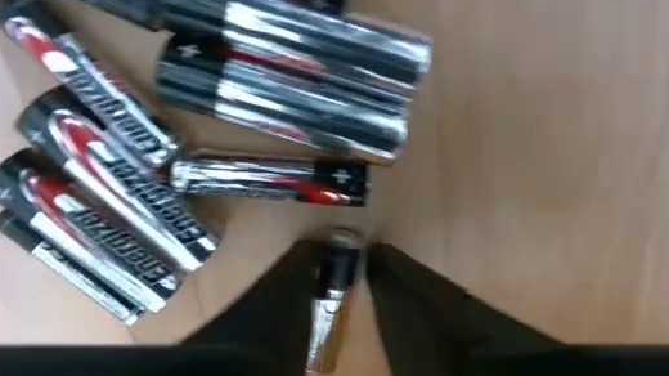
Need the closer of the point at 302,122 and the point at 246,272 to the camera. -> point at 302,122
Looking at this photo, what's the depth of the slim silvery battery seen at 331,296? Use mm. -> 100
Tell me how far into the scene the point at 277,367 sits, measured from the camera. Use mm. -> 51
How far off is the slim silvery battery seen at 331,296 from the point at 277,367? Use mm. -> 49
The point at 591,131 — depth? Use mm. -> 85
